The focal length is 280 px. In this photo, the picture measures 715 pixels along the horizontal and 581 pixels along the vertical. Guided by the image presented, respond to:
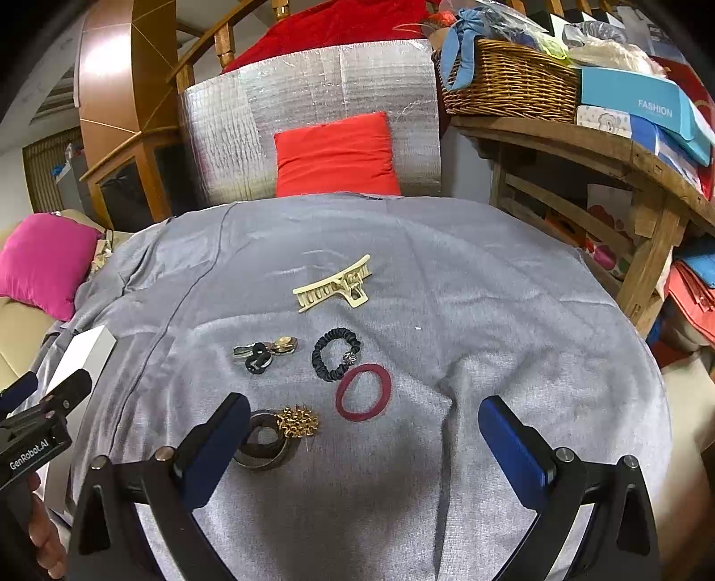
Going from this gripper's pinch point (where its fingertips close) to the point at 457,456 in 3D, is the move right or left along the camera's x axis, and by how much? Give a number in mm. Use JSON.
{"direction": "right", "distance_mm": 67}

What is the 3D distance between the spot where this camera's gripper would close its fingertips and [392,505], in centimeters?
10.8

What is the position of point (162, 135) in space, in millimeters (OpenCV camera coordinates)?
(-776, -698, 681)

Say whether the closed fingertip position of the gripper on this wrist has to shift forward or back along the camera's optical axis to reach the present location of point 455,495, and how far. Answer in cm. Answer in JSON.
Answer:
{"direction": "forward", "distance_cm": 2.0}

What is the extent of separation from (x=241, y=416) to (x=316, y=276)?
33.7 centimetres

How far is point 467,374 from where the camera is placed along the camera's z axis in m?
0.242

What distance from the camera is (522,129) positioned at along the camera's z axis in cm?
42.0

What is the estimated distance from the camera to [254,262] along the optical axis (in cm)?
50.4

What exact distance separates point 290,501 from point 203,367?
0.206 m

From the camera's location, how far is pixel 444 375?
0.251 m

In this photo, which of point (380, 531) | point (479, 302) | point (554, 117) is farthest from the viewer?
point (554, 117)

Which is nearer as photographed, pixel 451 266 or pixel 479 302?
pixel 479 302

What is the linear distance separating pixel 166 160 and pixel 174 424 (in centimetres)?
105.5

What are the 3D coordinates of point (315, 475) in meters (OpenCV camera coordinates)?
(-0.037, 0.127, 0.189)

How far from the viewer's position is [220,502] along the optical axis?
6.68 inches

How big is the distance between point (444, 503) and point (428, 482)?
0.021m

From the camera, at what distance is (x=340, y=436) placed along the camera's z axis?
21.4 centimetres

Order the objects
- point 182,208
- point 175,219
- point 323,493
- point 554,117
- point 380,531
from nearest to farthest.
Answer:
point 380,531 < point 323,493 < point 554,117 < point 175,219 < point 182,208

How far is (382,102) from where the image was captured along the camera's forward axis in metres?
0.756

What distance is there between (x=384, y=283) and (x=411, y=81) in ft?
2.745

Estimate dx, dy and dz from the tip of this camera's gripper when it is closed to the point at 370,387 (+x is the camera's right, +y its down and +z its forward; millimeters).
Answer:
(6, 30, 117)

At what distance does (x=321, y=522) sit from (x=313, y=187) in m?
0.834

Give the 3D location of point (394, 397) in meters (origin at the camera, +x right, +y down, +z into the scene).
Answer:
(0.028, 0.072, 0.233)

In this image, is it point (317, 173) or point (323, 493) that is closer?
point (323, 493)

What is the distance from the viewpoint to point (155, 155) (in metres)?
0.680

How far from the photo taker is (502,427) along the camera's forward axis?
8.3cm

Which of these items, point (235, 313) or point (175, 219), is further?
point (175, 219)
